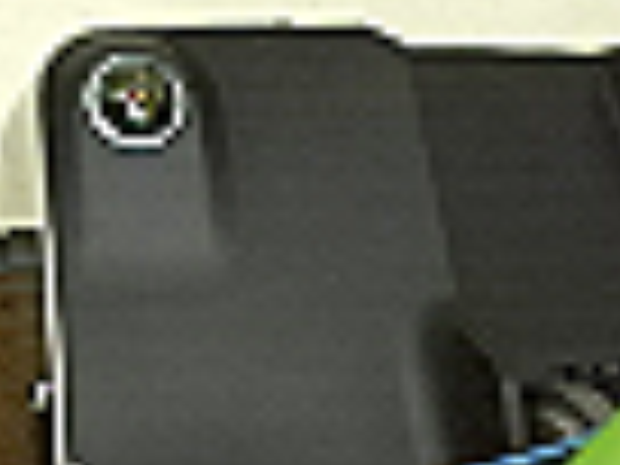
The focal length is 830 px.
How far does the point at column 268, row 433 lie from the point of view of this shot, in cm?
43 centimetres
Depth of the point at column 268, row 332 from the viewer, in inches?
18 inches
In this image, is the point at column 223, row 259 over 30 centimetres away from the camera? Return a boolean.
true
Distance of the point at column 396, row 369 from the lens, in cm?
45 centimetres
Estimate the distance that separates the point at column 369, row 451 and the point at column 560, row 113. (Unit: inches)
12 inches
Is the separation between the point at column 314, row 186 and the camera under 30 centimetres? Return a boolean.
false
